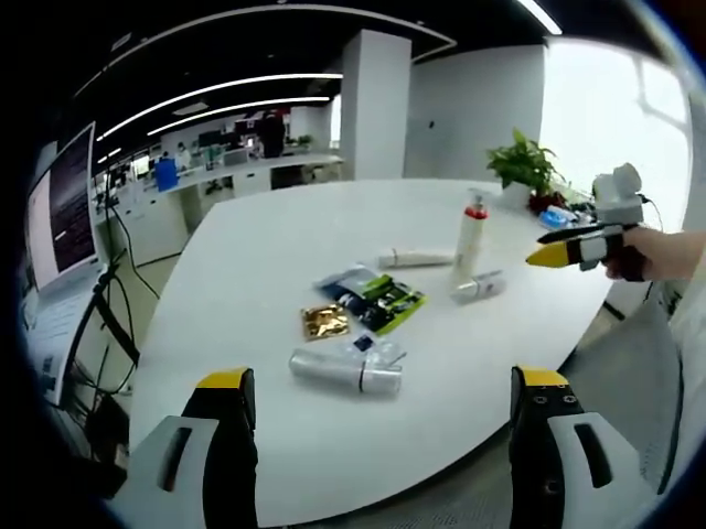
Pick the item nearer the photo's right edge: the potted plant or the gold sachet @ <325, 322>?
the potted plant

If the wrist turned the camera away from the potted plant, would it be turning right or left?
left

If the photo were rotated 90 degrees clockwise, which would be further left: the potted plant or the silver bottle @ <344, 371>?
the silver bottle

